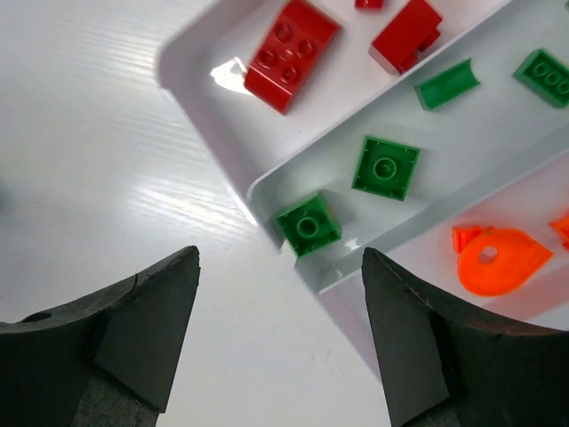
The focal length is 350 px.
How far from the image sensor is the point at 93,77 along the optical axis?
9.53 inches

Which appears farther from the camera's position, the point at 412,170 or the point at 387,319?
the point at 412,170

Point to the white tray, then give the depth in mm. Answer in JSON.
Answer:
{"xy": [206, 124], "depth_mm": 219}

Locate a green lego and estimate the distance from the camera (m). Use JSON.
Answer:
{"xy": [308, 223], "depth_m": 0.224}

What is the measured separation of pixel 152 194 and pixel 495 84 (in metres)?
0.238

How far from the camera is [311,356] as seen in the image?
0.906 feet

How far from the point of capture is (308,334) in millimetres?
271

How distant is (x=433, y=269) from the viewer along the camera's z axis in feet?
0.775

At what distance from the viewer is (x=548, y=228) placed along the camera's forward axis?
218 millimetres

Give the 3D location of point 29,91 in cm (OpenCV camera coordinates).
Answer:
(-19.1, -8.8, 25.3)

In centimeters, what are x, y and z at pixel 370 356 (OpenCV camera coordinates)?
(5.4, 9.9, 23.8)

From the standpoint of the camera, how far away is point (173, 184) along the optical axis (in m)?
0.255

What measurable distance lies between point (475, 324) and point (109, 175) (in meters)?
0.263

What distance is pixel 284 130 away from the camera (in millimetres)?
228

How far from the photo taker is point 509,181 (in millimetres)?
191

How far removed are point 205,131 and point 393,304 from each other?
15.5 cm

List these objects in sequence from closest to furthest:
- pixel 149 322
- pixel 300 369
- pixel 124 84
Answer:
pixel 149 322
pixel 124 84
pixel 300 369

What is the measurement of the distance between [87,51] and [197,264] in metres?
0.189

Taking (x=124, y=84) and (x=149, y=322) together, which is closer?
(x=149, y=322)
